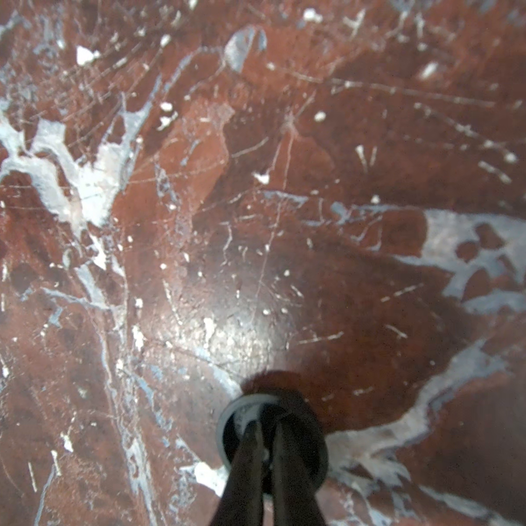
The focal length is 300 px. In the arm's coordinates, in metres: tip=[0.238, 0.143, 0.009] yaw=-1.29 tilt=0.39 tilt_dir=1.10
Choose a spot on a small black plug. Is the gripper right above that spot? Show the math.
Small black plug: at (309, 439)
Going straight down, the gripper lands at: (267, 431)
Gap right in the image ~ 0.014 m
Gap up in the image ~ 0.000 m
Image right, in the arm's axes = (cos(yaw), sin(yaw)) = (cos(-1.29), sin(-1.29)) = (0.277, -0.961)
Image up, in the arm's axes = (-sin(yaw), cos(yaw)) = (0.961, 0.277)
Move = gap right * image right + gap up * image up = 0.014 * (0.277, -0.961) + 0.000 * (0.961, 0.277) = (0.004, -0.013) m
New position = tip + move = (0.238, 0.143) + (0.004, -0.013) = (0.242, 0.130) m
Distance to move = sqrt(0.004**2 + (-0.013)**2) = 0.014 m
Lined up (within 0.02 m)? 0.014 < 0.02, so yes
